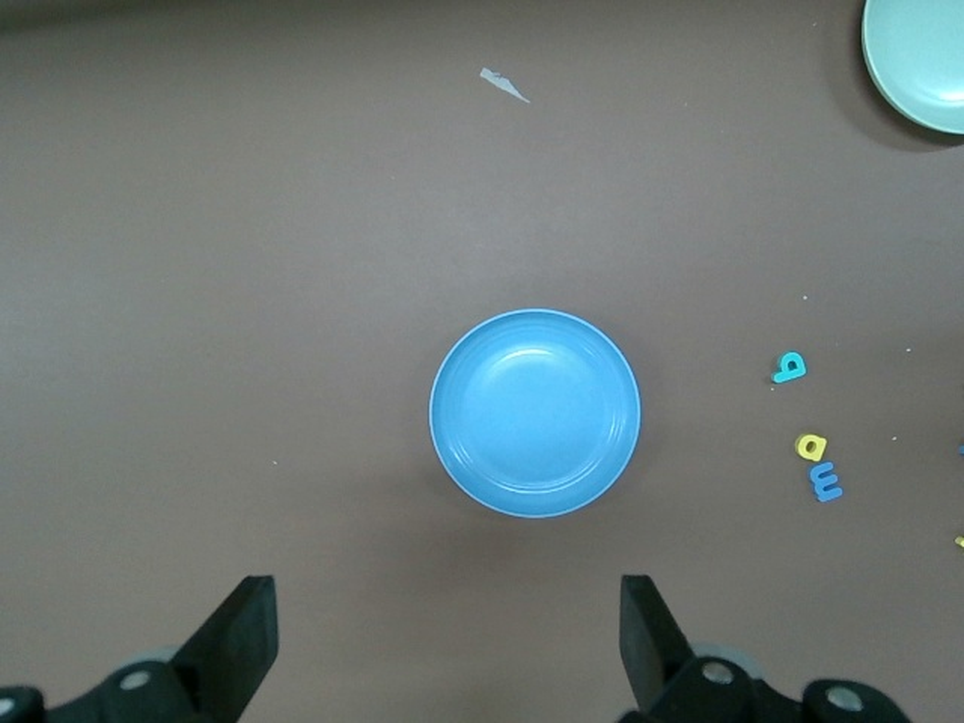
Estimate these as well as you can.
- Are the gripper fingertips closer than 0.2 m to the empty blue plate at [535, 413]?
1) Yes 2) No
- 2
